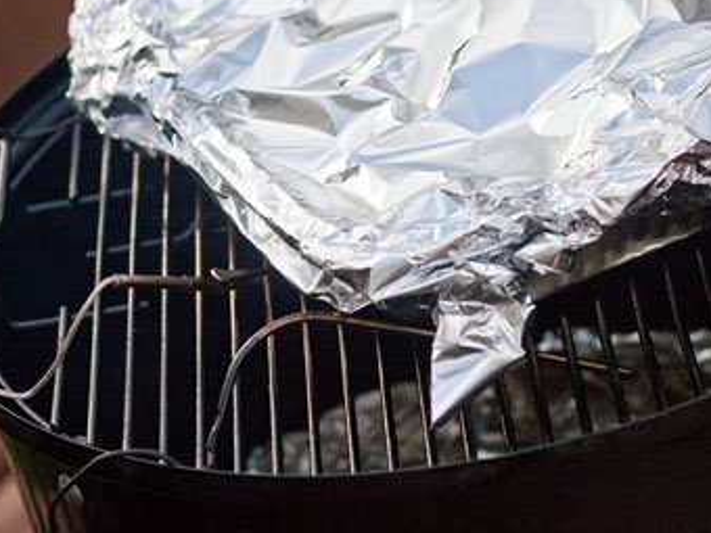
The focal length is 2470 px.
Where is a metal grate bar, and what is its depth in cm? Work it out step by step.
Location: (97, 302)
Endpoints: (90, 442), (105, 136)
Apparent size = √((105 − 90)² + (442 − 136)²) = 306 px
Actual size ≈ 13.0 cm
Depth = focal length × actual size ÷ apparent size = 2470 × 13.0 ÷ 306 = 104.9 cm
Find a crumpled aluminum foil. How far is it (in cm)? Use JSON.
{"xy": [502, 70], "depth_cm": 104.1}
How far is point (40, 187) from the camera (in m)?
1.21
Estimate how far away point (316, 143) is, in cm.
103.5
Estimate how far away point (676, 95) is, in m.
1.00
